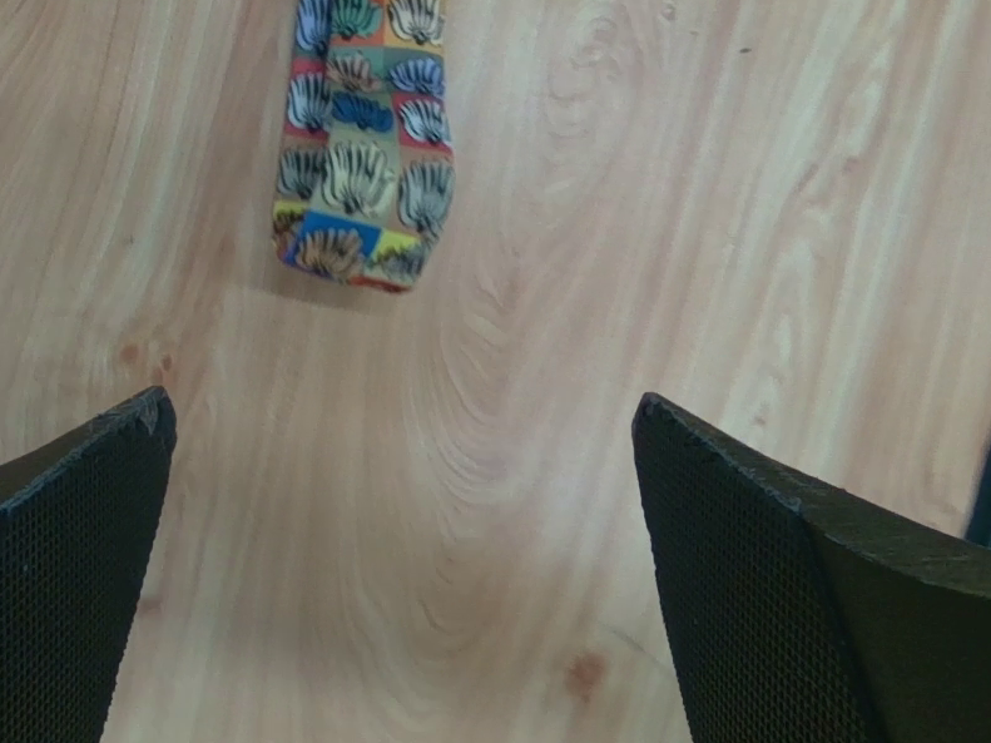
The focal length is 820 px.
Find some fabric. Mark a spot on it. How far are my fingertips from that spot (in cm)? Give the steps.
Where the fingertips would meet: at (403, 419), depth ~ 14.9 cm
Fabric: at (365, 186), depth ~ 21.3 cm
Forward = object depth - fingertip depth = 21.3 - 14.9 = 6.4 cm
Right of the fingertips ~ -1.0 cm
Down from the fingertips ~ -5.3 cm
Straight-line distance = sqrt(forward**2 + right**2 + down**2) = sqrt(6.4**2 + (-1.0)**2 + (-5.3)**2) = 8.4 cm
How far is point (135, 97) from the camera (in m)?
0.241
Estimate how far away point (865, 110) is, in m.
0.261
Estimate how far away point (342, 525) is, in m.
0.255
